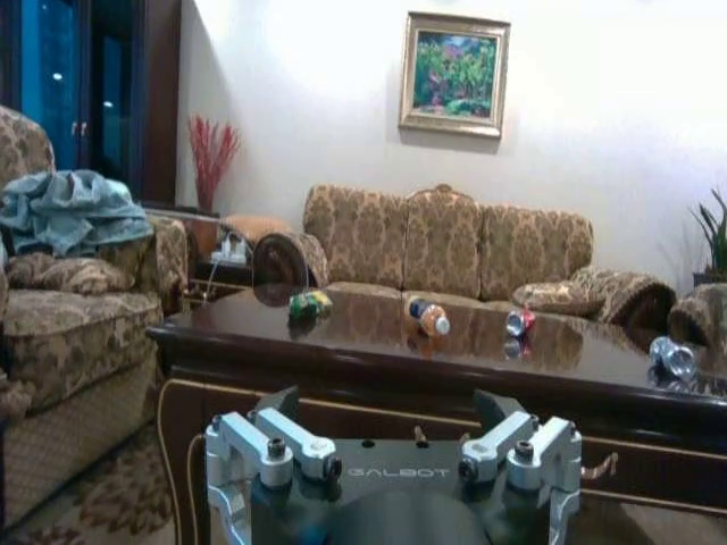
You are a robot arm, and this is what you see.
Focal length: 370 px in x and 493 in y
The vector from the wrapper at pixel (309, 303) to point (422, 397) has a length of 0.40 m.
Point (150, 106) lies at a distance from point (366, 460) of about 3.14 m.
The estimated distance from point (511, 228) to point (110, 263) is 2.31 m.
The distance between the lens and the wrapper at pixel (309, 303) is 1.06 m.
